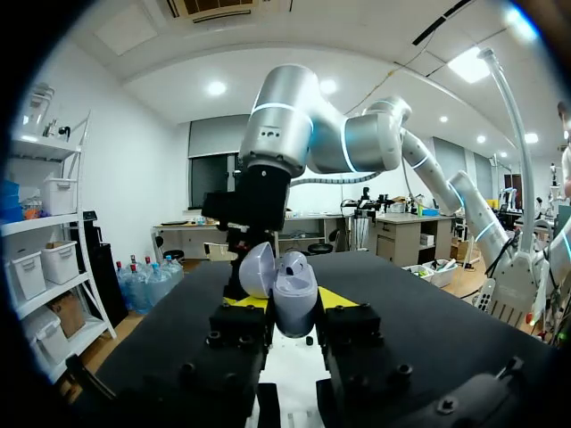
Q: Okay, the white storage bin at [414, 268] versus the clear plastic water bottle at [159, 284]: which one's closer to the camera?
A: clear plastic water bottle
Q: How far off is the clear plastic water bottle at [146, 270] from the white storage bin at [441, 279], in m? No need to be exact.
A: 2.80
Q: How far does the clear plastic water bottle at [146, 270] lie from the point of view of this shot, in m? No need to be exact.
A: 1.30
